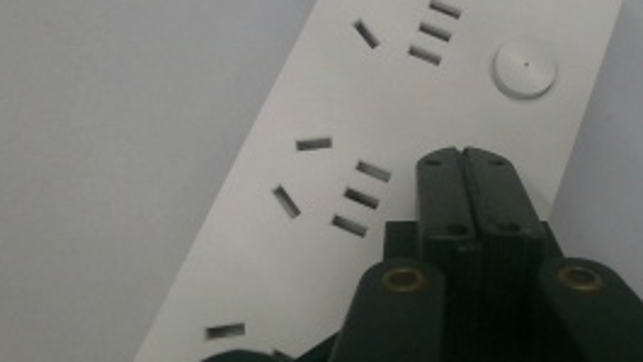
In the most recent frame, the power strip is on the right.
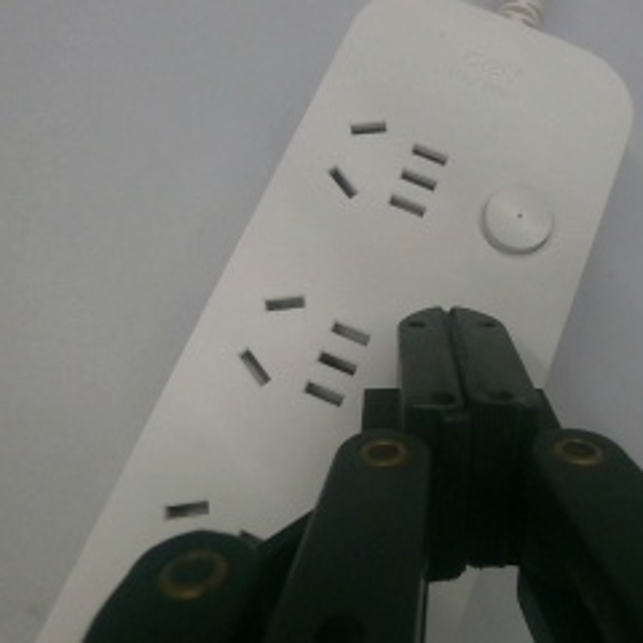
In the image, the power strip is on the right.
